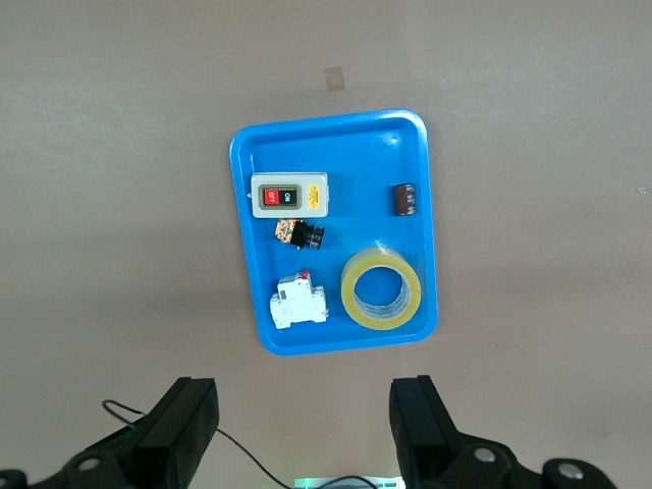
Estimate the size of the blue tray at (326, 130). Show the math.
Real size: about 33.0 cm
Edges: (325, 117), (350, 348)
Apparent size = sqrt((350 - 325)^2 + (348 - 117)^2) = 232 px
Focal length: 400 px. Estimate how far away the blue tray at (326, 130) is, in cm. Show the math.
Distance = focal length * real size / apparent size = 400 * 33.0 / 232 = 56.9 cm
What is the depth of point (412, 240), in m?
0.580
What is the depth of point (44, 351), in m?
0.617
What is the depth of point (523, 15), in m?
0.512
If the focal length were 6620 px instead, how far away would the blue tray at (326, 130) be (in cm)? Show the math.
Distance = focal length * real size / apparent size = 6620 * 33.0 / 232 = 941.6 cm
